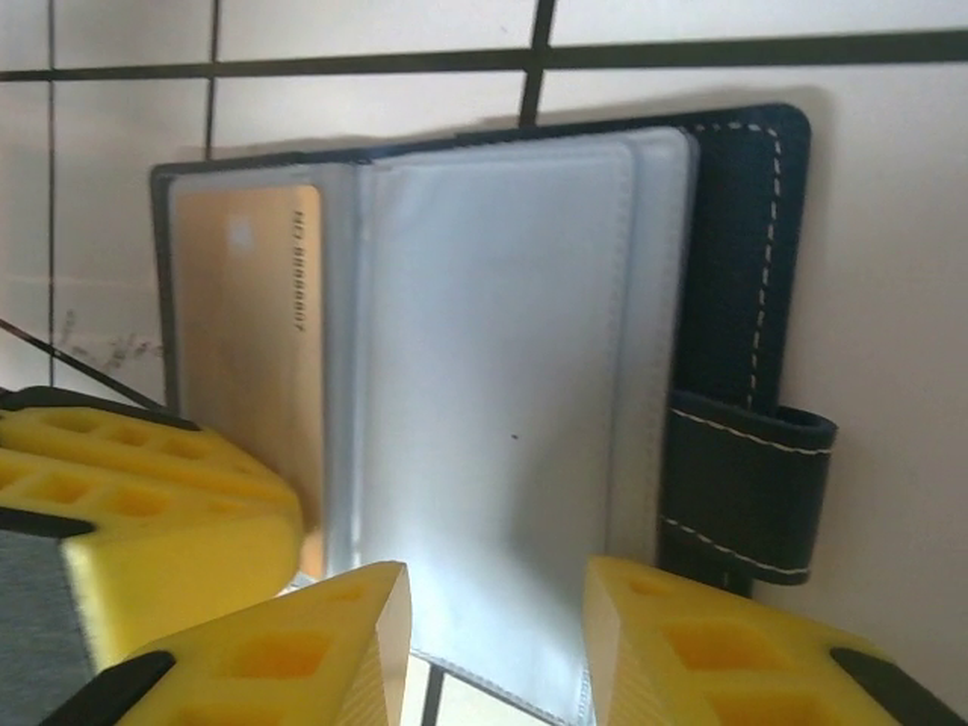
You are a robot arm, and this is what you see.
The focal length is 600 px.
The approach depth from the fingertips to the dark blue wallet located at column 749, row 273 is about 0.015 m.
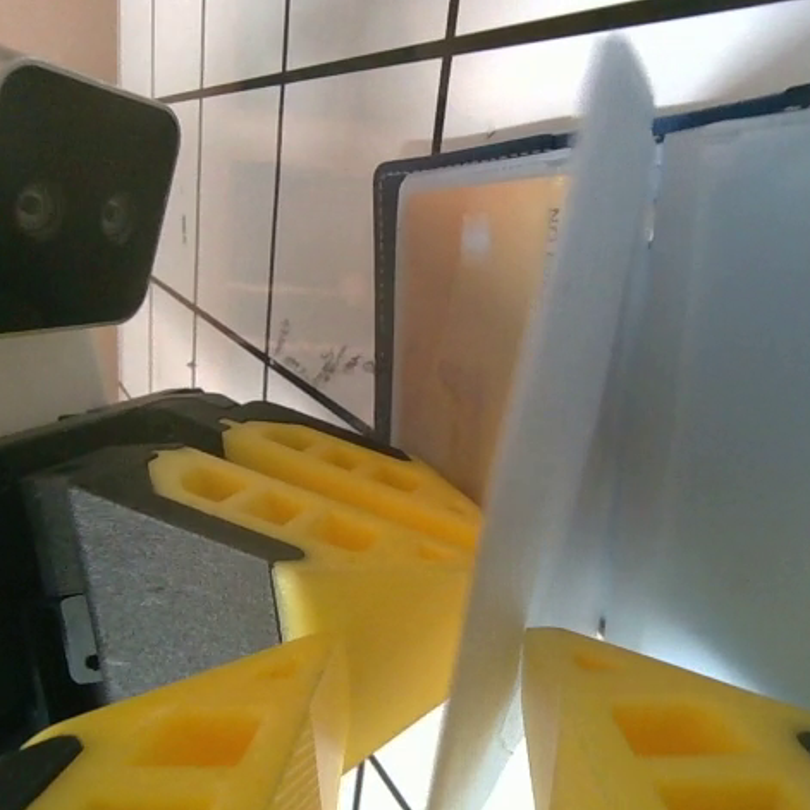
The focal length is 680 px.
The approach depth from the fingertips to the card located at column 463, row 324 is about 0.074 m.
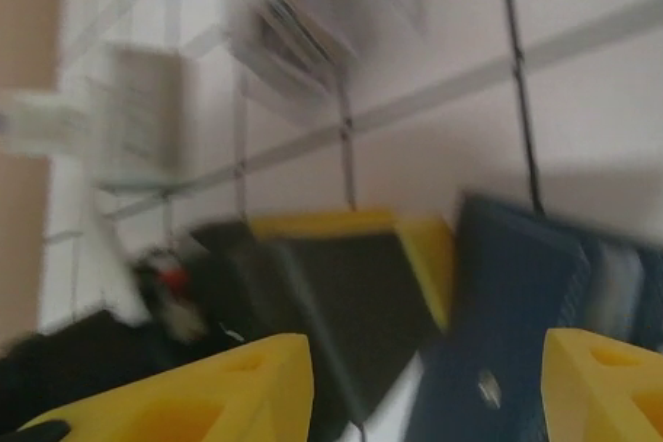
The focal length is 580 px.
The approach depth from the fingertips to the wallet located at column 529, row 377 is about 0.049 m.
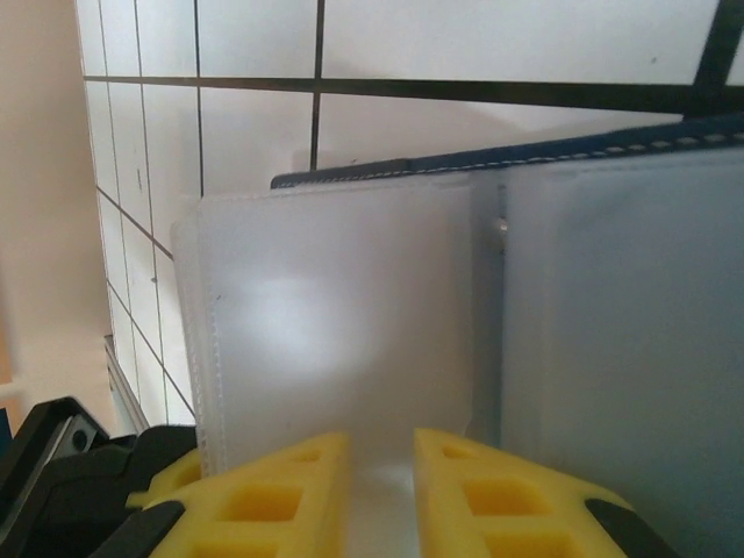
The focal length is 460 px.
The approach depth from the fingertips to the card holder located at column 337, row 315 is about 0.012 m.
